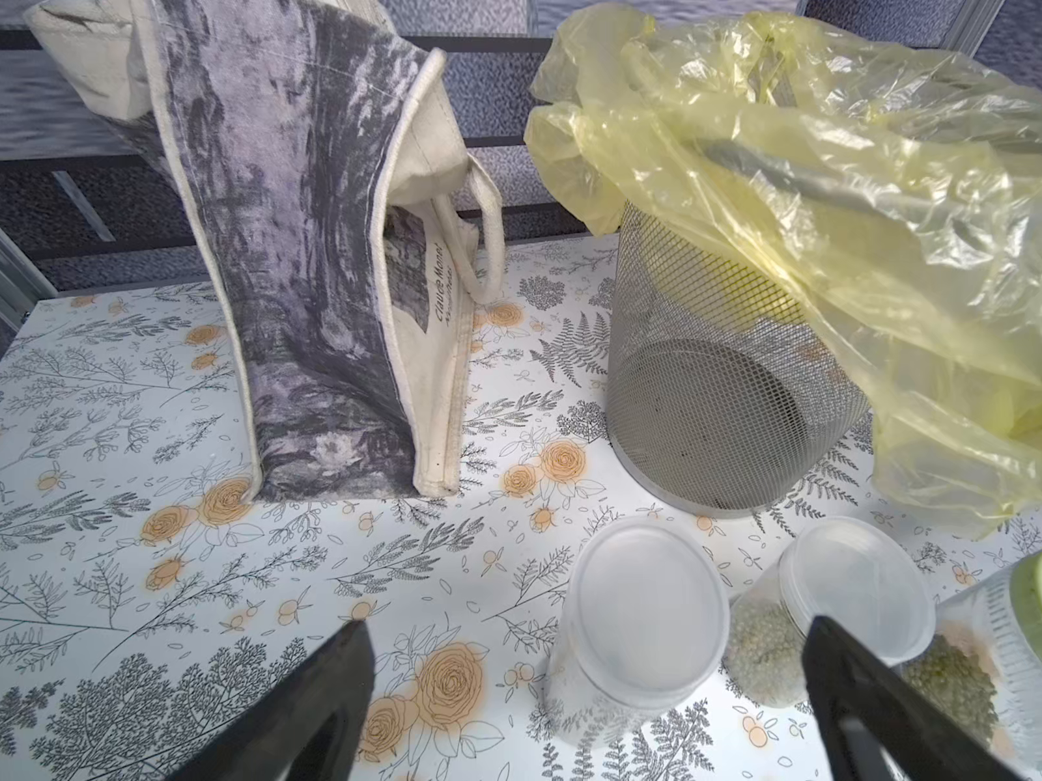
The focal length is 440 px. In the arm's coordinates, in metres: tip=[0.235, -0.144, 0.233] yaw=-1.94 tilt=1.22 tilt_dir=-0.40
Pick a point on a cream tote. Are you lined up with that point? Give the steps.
Cream tote: at (303, 235)
Going straight down, the gripper lands at: (552, 754)
Offset right in the image ~ -0.166 m
Offset up in the image ~ 0.217 m
Image right, in the arm's axes = (cos(yaw), sin(yaw)) = (cos(-1.94), sin(-1.94)) = (-0.361, -0.933)
Image up, in the arm's axes = (-sin(yaw), cos(yaw)) = (0.933, -0.361)
Move = offset right * image right + offset up * image up = -0.166 * (-0.361, -0.933) + 0.217 * (0.933, -0.361) = (0.262, 0.077) m
Target = tip + move = (0.235, -0.144) + (0.262, 0.077) = (0.497, -0.067) m
Distance to move = sqrt(0.262**2 + 0.077**2) = 0.273 m
Lined up (within 0.02 m)? 0.273 >= 0.02, so no
